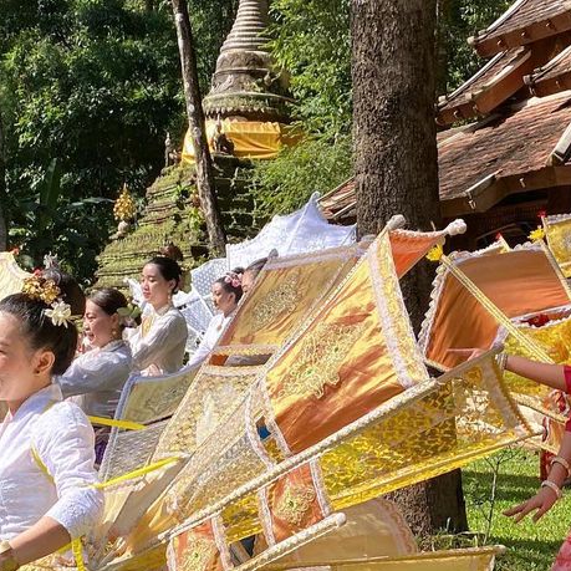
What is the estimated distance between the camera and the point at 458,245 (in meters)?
15.2

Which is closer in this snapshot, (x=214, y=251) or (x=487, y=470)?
(x=487, y=470)

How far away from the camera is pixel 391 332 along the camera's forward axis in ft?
9.29

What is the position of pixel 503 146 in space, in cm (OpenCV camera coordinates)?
(265, -167, 1434)

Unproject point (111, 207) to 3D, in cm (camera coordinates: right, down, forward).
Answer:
(-439, -193, 3007)

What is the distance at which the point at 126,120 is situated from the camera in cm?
3122

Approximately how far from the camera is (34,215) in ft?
87.1

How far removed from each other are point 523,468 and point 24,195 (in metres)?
17.2

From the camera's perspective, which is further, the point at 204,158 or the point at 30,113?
the point at 30,113

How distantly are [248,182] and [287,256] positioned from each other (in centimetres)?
1913

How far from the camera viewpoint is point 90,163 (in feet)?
105

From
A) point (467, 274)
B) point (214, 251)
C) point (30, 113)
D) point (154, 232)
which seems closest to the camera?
point (467, 274)

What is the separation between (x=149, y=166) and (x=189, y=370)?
28439 mm

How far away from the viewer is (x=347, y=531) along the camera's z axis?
330 centimetres

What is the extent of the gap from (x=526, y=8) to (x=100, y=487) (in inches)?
566

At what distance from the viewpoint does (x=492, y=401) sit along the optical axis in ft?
10.1

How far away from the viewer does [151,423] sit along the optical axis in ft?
13.0

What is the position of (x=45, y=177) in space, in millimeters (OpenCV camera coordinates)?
(-5781, -2556, 28882)

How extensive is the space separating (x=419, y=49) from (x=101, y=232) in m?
21.9

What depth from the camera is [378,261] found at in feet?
9.64

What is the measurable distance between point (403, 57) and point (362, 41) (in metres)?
0.29

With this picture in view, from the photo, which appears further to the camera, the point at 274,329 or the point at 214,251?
the point at 214,251

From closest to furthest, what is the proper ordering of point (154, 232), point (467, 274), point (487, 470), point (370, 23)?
1. point (467, 274)
2. point (370, 23)
3. point (487, 470)
4. point (154, 232)
